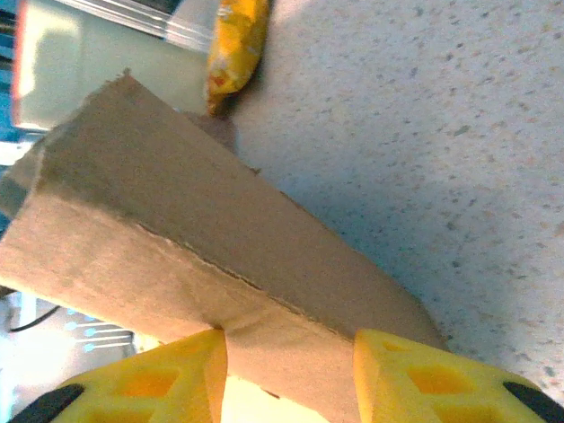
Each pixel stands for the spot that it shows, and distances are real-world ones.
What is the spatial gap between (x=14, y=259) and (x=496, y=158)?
0.546 ft

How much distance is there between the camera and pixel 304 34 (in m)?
0.282

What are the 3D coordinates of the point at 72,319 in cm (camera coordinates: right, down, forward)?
(-46.8, 24.0, 77.6)

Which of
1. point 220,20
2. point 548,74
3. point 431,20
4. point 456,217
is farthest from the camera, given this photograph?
point 220,20

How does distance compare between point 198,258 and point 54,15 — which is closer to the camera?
point 198,258

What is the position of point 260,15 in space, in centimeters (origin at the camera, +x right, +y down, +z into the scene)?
(-1.9, -18.0, 32.3)

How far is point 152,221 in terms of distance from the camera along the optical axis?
0.071 m

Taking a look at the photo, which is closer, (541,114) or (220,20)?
(541,114)

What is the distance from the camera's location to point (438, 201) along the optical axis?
16.8cm

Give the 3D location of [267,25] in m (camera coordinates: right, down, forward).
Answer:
(-0.014, -0.179, 0.340)

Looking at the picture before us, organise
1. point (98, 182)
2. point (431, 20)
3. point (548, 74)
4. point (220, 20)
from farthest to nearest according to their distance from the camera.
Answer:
point (220, 20) → point (431, 20) → point (548, 74) → point (98, 182)

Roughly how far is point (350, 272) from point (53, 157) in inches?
4.08

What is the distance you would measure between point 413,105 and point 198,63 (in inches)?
12.32

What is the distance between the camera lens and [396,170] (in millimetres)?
191

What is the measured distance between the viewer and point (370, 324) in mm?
113

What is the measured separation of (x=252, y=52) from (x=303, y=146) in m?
0.119

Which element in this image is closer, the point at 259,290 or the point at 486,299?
the point at 259,290

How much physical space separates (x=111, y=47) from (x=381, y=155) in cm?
32.0

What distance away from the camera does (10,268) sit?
0.251 feet

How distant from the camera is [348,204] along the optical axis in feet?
0.727

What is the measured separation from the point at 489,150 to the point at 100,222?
0.150 meters

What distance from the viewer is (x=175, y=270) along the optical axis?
0.077 metres

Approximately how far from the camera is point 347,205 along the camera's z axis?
22.2 centimetres
